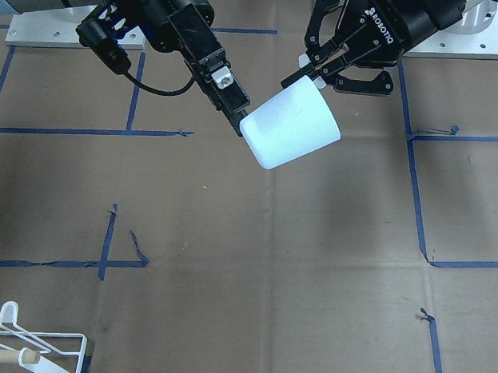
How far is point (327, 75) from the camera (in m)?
0.560
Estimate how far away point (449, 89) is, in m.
1.037
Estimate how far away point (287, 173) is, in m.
0.936
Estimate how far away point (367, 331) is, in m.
0.809
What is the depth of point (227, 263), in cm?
85.2
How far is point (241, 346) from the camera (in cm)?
79.4
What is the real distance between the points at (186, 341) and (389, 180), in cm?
41.1
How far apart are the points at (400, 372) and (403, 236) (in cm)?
21.0
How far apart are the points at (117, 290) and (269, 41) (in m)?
0.544
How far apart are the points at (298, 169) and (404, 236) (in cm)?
20.8
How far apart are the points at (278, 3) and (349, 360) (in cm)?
71.7
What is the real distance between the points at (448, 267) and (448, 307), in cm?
6.5
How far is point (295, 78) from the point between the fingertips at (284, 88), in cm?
1.5
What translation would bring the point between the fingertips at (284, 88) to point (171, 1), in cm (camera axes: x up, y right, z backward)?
8.1, -11.0, 2.5
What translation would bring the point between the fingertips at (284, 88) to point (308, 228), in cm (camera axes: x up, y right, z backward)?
-17.1, 2.0, -31.4
